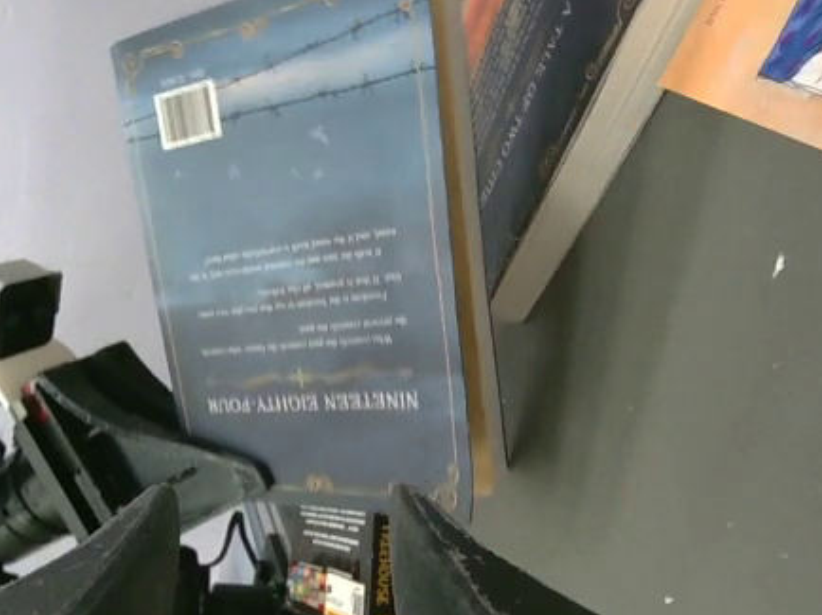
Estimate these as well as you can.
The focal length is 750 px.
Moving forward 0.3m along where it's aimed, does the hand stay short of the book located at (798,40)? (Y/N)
N.
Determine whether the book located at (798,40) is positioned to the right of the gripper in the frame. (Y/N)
Y.
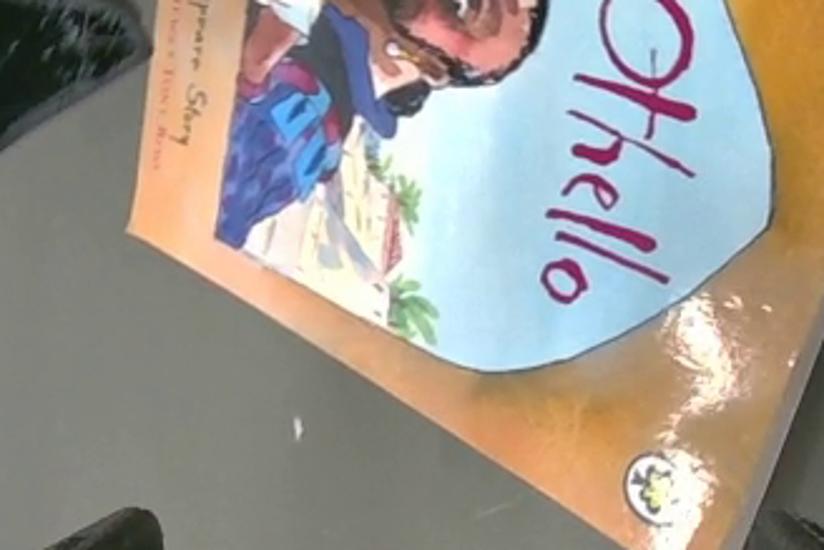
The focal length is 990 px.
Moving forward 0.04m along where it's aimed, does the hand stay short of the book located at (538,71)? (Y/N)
Y.
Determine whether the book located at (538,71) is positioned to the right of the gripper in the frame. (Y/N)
Y.
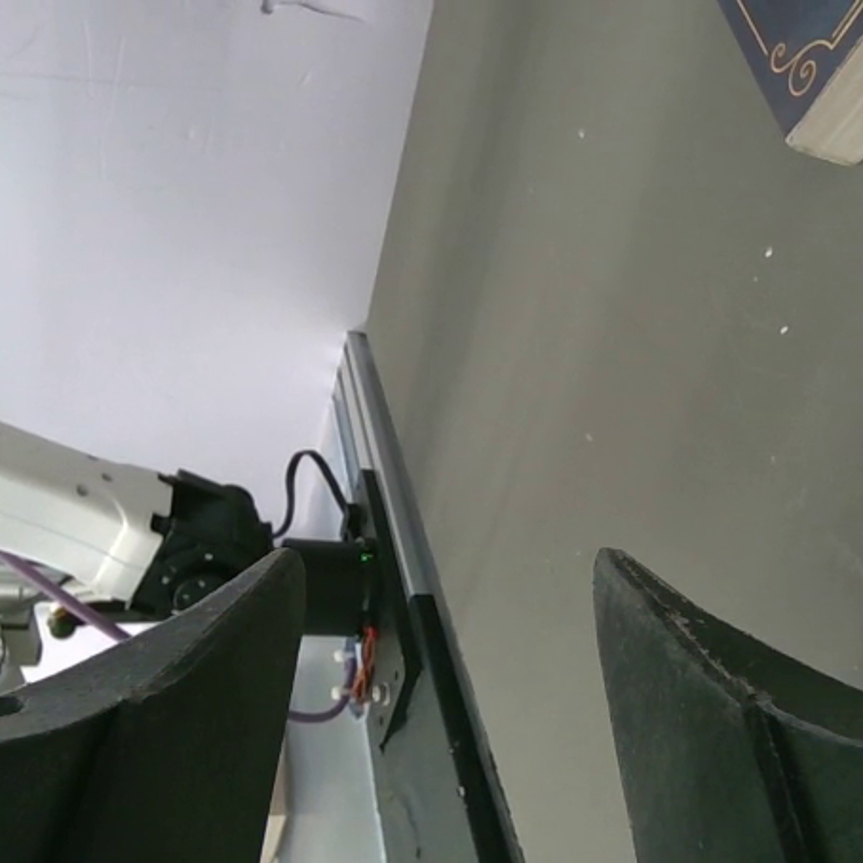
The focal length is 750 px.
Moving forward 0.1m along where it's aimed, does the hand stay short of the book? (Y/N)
N.
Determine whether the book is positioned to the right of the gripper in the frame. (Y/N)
Y.
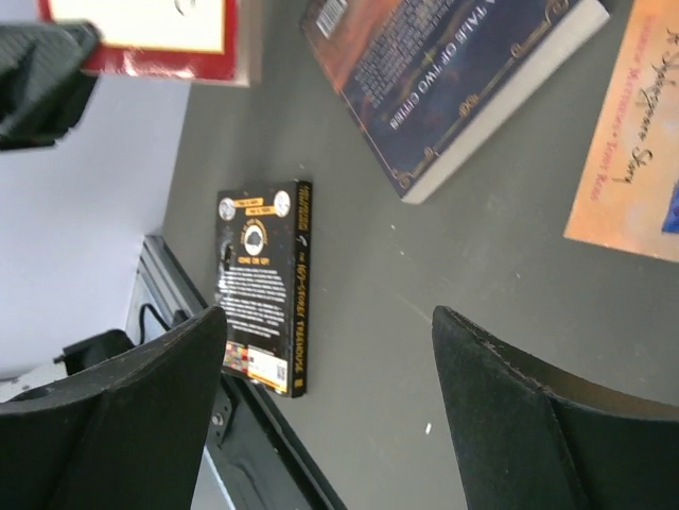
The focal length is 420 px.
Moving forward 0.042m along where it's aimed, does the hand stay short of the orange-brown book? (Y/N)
Y.
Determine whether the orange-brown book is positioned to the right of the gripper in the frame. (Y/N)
Y.
